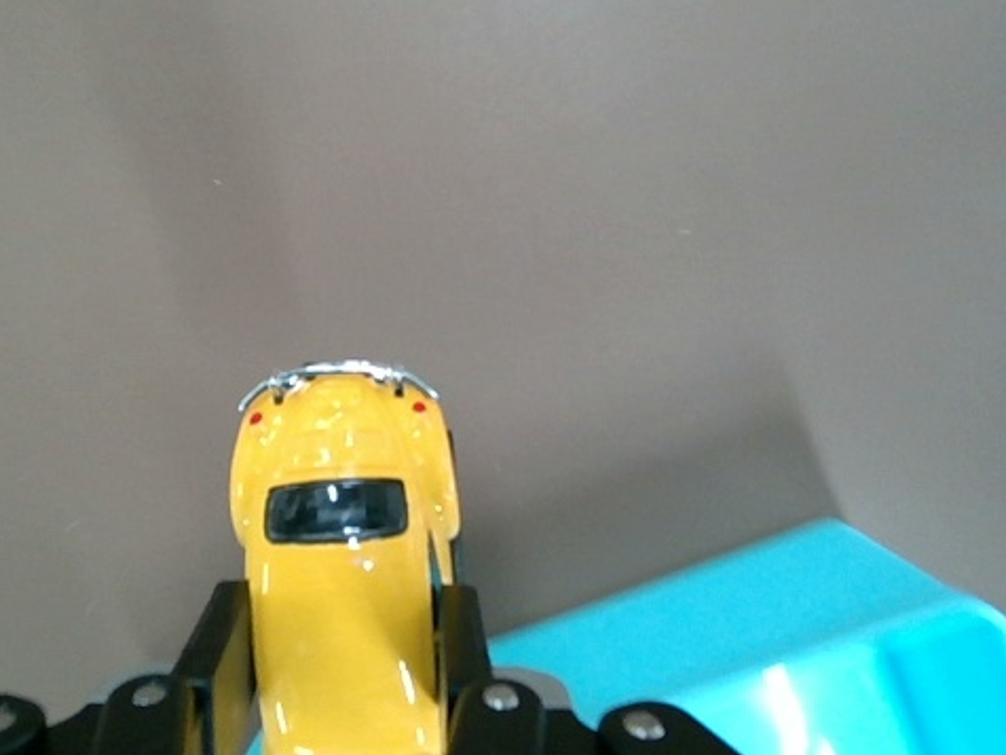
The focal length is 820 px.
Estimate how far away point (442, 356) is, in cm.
36.6
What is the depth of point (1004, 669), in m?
0.294
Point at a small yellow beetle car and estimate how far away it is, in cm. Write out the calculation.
Location: (337, 563)
Edges: (250, 601), (432, 601)
Size in pixels = 432 - 250 = 182 px
True size ≈ 3.4 cm
Distance = focal length · true size / size in pixels = 820 · 3.4 / 182 = 15.3 cm
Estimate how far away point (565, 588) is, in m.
0.381
